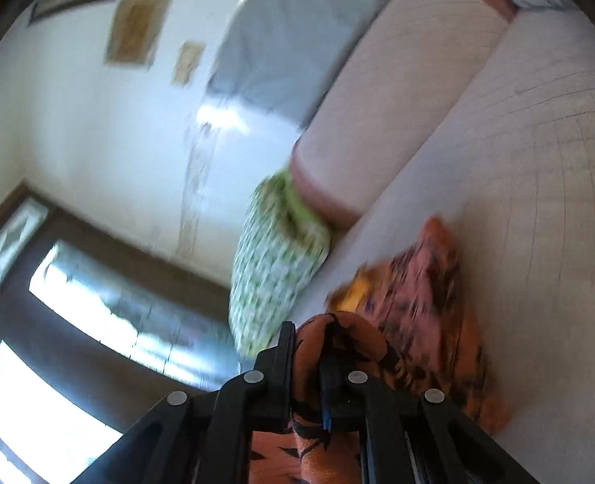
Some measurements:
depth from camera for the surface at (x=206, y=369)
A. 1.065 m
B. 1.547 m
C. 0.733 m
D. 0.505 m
A. 1.065 m
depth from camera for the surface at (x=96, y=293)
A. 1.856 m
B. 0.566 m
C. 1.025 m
C. 1.025 m
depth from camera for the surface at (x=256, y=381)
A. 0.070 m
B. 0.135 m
A. 0.070 m
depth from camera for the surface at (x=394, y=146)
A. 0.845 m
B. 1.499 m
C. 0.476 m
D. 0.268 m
C. 0.476 m
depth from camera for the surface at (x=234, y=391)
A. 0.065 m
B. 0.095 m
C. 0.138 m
A. 0.065 m
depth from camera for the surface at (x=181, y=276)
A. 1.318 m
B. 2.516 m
A. 1.318 m
